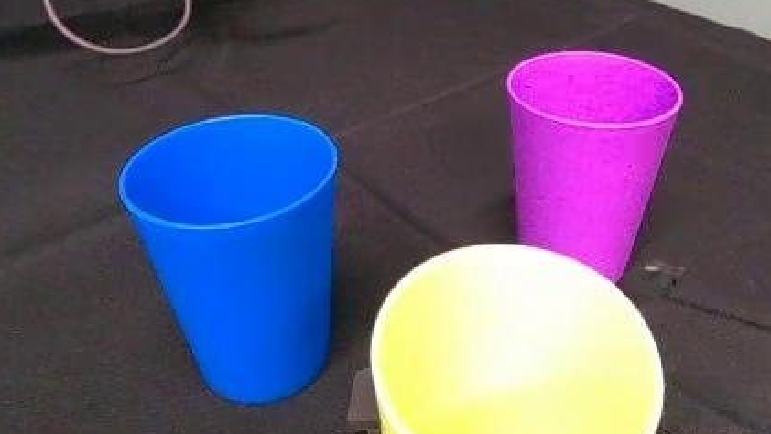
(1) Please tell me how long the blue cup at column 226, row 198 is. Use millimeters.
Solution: Probably 94 mm.
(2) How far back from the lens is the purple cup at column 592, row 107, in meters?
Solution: Roughly 0.304 m.
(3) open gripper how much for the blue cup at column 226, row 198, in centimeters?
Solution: 5.3 cm or so.
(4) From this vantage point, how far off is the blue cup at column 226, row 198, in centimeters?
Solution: Estimated at 25.3 cm.
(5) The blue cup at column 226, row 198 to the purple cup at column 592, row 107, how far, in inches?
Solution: I get 6.0 in.
